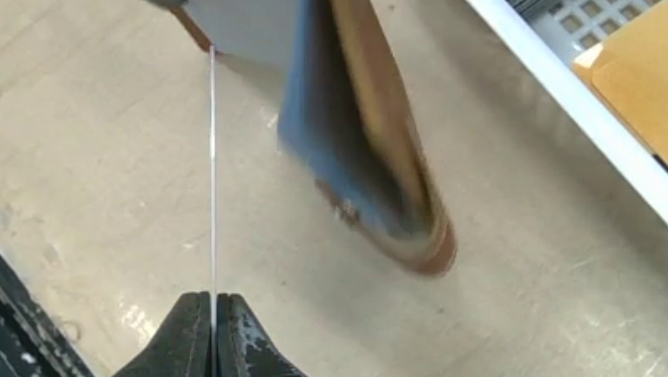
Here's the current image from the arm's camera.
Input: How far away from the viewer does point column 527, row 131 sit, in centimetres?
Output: 25.5 cm
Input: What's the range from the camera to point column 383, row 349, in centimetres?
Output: 24.8 cm
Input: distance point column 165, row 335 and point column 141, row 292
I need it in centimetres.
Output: 17.9 cm
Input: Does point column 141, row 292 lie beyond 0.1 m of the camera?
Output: yes
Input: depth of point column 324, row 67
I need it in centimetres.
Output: 16.2 cm
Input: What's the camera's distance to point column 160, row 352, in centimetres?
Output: 10.3 cm
